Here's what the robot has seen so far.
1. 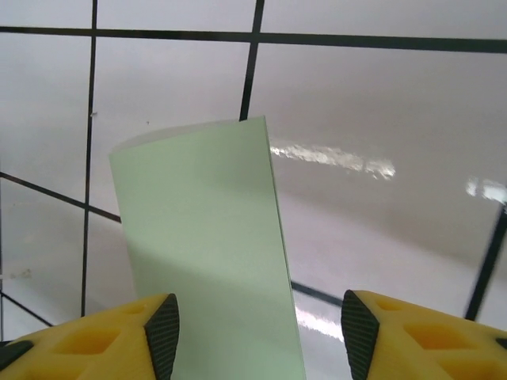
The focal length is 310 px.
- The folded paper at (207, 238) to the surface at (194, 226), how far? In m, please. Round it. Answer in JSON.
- {"result_m": 0.01}
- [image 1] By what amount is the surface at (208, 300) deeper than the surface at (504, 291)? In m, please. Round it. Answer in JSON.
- {"result_m": 0.06}
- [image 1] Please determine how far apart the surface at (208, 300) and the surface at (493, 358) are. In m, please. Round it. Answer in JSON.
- {"result_m": 0.12}
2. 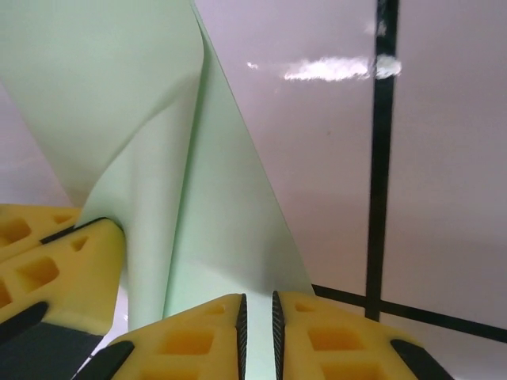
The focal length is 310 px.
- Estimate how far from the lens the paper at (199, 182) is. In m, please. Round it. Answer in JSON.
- {"result_m": 0.09}
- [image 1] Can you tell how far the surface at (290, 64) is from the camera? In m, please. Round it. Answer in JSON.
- {"result_m": 0.12}
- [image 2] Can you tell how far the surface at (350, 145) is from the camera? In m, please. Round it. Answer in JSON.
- {"result_m": 0.07}
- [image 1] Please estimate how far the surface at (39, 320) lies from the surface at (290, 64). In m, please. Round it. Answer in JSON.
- {"result_m": 0.25}
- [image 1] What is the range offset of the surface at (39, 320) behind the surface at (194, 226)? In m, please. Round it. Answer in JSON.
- {"result_m": 0.08}
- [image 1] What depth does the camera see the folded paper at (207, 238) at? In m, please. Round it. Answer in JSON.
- {"result_m": 0.15}
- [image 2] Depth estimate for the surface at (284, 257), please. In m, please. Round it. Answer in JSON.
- {"result_m": 0.09}
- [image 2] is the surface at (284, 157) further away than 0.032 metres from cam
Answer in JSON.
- {"result": true}
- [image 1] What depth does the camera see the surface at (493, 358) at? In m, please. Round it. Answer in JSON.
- {"result_m": 0.06}
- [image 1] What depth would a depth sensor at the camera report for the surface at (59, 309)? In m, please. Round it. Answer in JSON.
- {"result_m": 0.22}
